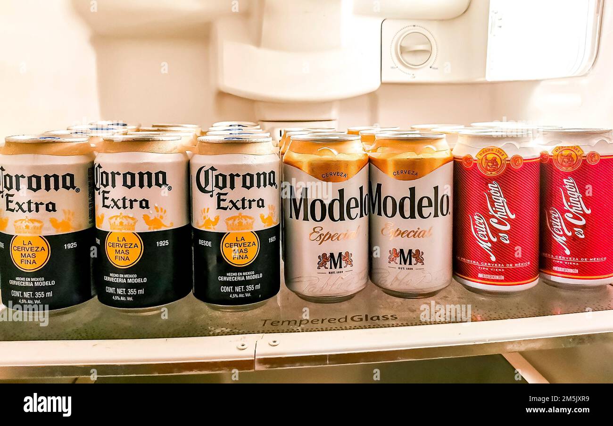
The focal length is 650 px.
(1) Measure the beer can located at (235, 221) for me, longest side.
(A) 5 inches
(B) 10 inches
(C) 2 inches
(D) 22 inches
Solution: (A) 5 inches
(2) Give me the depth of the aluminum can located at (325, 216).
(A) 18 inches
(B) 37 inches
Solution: (A) 18 inches
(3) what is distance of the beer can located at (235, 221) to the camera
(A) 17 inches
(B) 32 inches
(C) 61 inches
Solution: (A) 17 inches
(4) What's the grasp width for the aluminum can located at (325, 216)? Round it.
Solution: 2 inches
